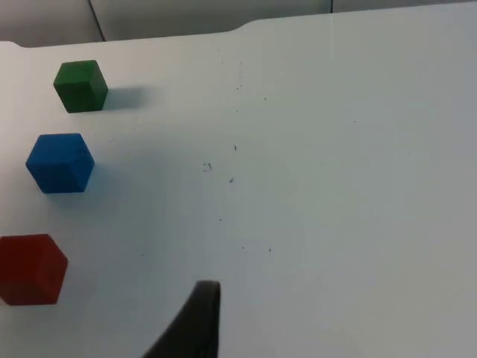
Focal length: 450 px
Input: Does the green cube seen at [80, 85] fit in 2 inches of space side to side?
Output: no
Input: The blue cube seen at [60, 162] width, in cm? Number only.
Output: 7.8
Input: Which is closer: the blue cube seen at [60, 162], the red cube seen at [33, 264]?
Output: red cube
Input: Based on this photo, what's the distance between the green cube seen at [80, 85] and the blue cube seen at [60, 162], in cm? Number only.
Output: 14.9
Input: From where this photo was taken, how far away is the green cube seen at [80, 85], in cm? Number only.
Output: 60.5
